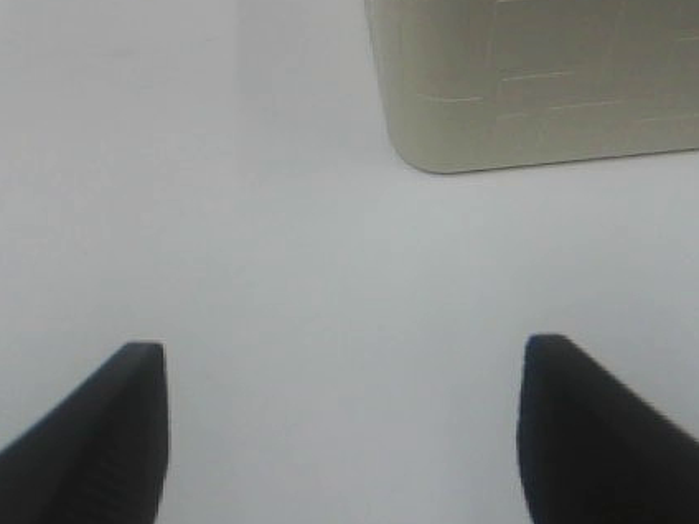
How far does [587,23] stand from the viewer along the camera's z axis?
37.0 cm

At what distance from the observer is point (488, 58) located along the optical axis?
1.263ft

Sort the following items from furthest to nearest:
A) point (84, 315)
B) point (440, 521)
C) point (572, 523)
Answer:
point (84, 315), point (440, 521), point (572, 523)

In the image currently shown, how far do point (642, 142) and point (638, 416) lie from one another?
0.388 meters

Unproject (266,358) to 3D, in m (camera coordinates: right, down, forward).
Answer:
(-0.040, 0.046, 0.405)

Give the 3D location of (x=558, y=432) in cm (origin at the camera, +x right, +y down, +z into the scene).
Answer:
(2.6, 2.1, 10.7)

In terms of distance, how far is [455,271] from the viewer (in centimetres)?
43.1

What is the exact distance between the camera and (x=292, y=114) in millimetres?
498

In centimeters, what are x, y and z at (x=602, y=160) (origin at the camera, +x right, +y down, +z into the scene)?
(14.4, -5.8, 47.0)

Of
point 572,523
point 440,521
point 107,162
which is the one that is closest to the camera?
point 572,523

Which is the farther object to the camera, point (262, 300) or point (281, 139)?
point (281, 139)

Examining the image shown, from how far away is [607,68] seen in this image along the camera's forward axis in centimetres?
39.7

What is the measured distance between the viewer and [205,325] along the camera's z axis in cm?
41.7

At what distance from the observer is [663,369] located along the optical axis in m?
0.397

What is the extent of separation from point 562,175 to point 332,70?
0.528ft

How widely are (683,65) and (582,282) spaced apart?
118mm

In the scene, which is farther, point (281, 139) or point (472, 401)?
point (281, 139)

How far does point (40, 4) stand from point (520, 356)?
0.409 metres

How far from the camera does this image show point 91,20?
0.554m

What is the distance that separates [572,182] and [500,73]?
9.7 cm

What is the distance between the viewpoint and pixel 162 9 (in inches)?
22.01

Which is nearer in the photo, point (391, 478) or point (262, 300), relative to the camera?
point (391, 478)

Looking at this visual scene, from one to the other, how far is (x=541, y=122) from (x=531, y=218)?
0.173 feet
